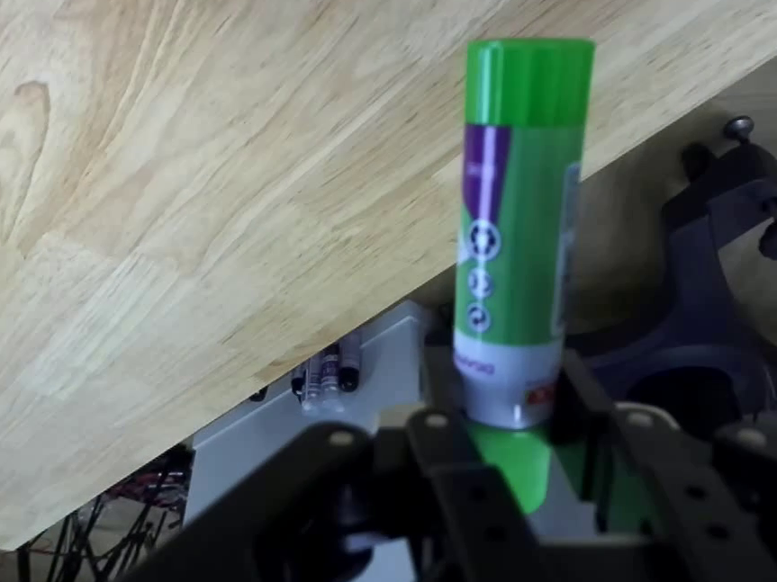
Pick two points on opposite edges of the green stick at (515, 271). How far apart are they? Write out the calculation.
True span ≈ 2.4 cm
Edges: (457, 265), (568, 277)
Apparent span = √((568 - 457)² + (277 - 265)²) = 112 px
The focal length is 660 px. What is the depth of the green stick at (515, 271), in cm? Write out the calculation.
Distance from the camera = focal length × true span / apparent span = 660 × 2.4 / 112 = 14.1 cm
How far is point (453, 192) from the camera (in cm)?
40.6
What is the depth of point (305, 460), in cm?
11.3
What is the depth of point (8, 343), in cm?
53.9
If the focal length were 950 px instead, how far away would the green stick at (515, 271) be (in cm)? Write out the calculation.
Distance from the camera = focal length × true span / apparent span = 950 × 2.4 / 112 = 20.4 cm
